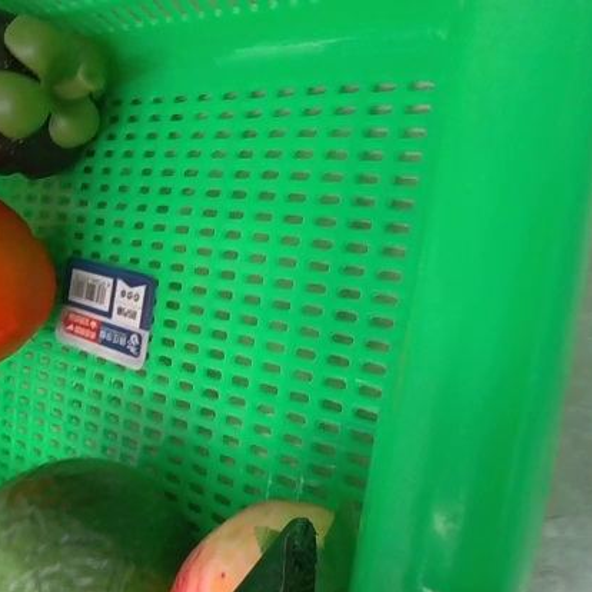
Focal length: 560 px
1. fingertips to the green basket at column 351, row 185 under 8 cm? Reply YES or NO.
NO.
